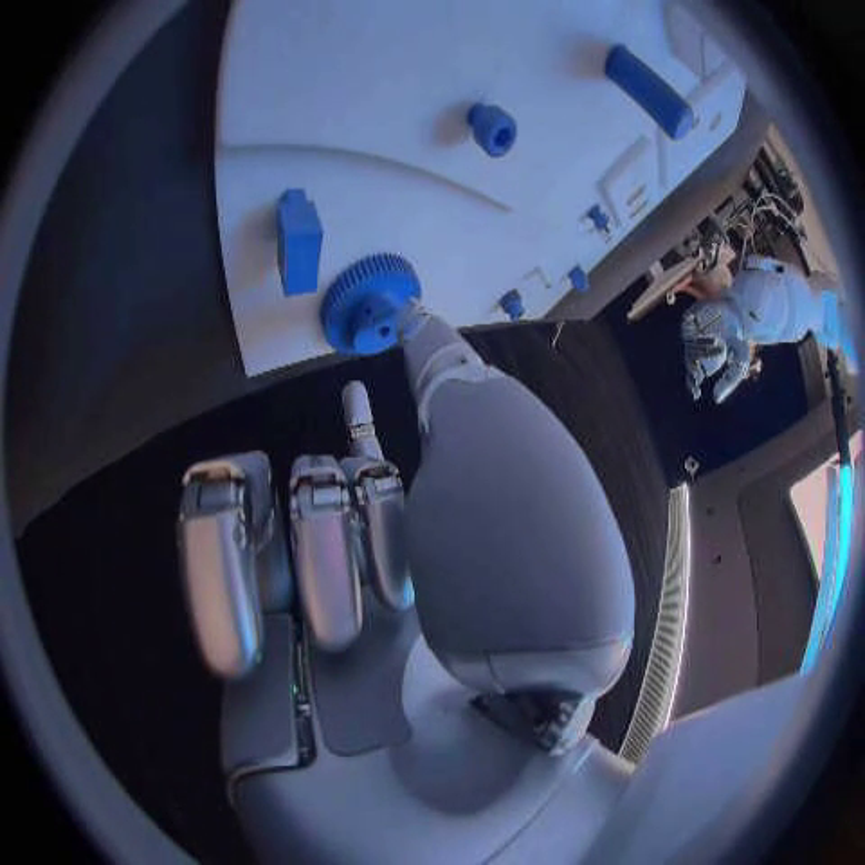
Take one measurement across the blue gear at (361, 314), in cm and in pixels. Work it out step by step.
Physical size ≈ 5.3 cm
Opposite edges: (341, 353), (394, 254)
Size in pixels = sqrt((394 - 341)^2 + (353 - 254)^2) = 112 px
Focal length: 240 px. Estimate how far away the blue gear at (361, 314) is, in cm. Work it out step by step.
Distance = focal length * physical size / size in pixels = 240 * 5.3 / 112 = 11.4 cm
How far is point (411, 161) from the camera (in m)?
0.065
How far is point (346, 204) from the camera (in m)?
0.078
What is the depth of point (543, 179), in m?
0.105
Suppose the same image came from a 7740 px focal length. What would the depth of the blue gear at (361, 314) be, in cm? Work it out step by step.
Distance = focal length * physical size / size in pixels = 7740 * 5.3 / 112 = 366.3 cm
